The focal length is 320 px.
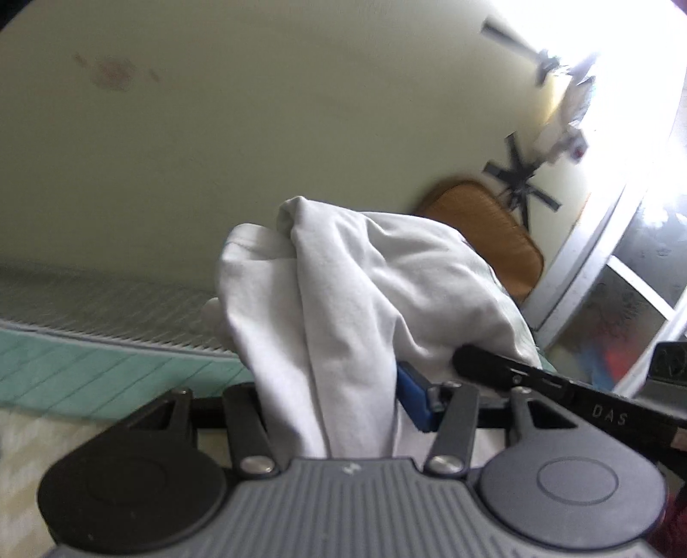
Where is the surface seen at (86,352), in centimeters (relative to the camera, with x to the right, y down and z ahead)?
(-21.8, 4.9, 19.3)

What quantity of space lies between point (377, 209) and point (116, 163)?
0.28 meters

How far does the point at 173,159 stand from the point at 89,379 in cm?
19.6

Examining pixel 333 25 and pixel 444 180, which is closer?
pixel 333 25

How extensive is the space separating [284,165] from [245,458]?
27.2 cm

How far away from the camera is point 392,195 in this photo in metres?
0.34

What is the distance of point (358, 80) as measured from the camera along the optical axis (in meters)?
0.25

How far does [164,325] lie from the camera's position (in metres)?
0.26

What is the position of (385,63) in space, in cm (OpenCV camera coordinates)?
(3.3, -22.1, 24.8)

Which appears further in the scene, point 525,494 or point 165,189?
point 165,189

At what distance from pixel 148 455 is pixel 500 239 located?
0.47m

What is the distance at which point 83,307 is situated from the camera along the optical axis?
21.8 cm

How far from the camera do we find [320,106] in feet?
0.84

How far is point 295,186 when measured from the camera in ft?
0.97

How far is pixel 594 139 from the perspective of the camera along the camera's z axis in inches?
15.57

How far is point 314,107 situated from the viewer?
0.26 m

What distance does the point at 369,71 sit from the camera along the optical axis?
250 millimetres

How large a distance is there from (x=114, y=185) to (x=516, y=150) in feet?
1.55

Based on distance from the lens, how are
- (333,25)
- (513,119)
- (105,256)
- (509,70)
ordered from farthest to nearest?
1. (513,119)
2. (509,70)
3. (105,256)
4. (333,25)

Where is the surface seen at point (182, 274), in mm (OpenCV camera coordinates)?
(-176, -19, 299)

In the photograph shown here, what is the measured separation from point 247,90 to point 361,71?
0.349ft

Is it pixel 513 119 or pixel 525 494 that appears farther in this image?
pixel 513 119

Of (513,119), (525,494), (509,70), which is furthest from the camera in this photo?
(513,119)
